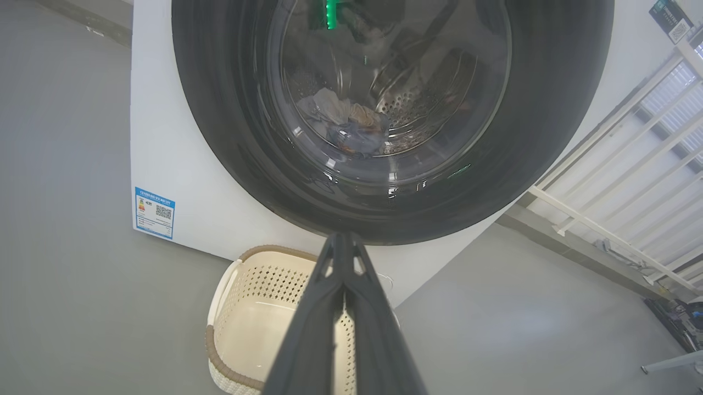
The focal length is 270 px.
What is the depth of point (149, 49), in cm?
32.0
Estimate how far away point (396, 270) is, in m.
0.549
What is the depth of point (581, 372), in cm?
79.8
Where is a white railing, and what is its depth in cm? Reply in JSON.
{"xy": [623, 188], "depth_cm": 135.5}
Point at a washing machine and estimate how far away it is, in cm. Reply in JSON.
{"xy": [418, 113], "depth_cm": 39.9}
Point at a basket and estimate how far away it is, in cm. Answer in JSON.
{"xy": [262, 284], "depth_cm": 51.6}
